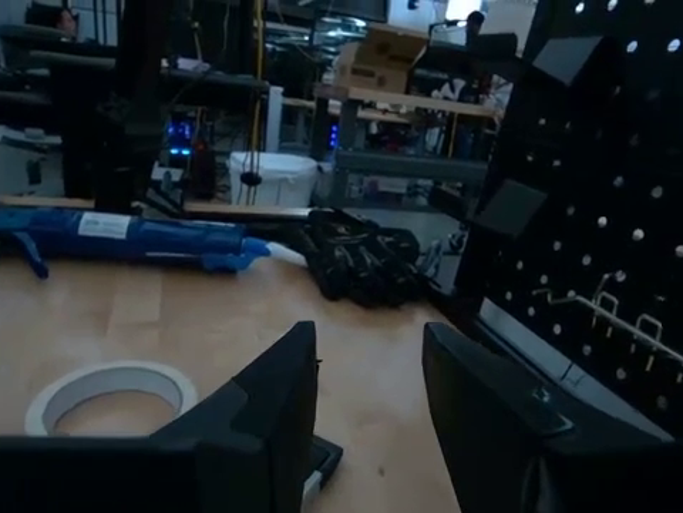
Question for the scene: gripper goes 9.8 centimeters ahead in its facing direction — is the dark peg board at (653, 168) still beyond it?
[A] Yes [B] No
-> A
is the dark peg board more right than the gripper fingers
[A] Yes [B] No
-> A
